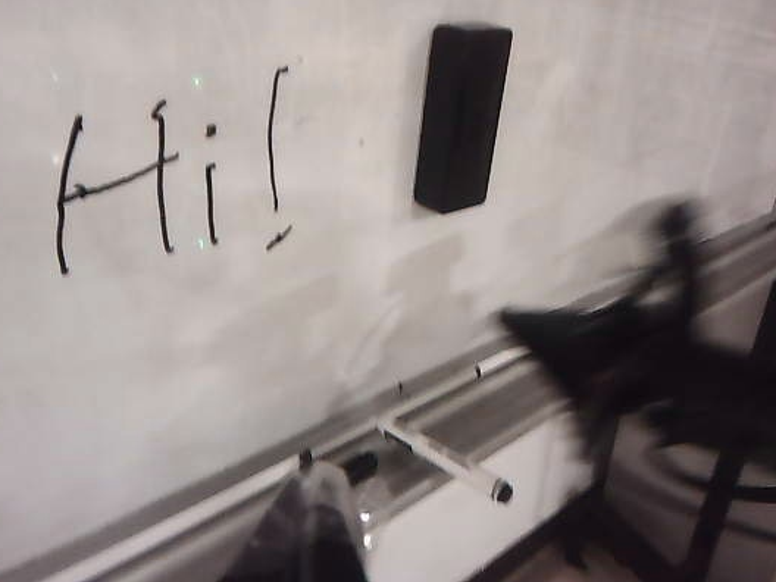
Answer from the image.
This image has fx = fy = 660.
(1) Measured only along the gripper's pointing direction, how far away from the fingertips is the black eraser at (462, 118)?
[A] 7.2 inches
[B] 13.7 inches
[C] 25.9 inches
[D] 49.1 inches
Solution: B
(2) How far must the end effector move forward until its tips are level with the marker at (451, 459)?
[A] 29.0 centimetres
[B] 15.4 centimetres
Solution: A
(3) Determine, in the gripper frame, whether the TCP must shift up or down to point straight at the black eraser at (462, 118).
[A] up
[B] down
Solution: B
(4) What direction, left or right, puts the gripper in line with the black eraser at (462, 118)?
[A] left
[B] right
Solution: B
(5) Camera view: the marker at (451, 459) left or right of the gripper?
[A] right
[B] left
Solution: A
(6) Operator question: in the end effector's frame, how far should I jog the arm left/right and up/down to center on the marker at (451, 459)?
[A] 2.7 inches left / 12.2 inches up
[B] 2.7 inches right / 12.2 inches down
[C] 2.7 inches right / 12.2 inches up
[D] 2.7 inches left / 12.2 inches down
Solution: B
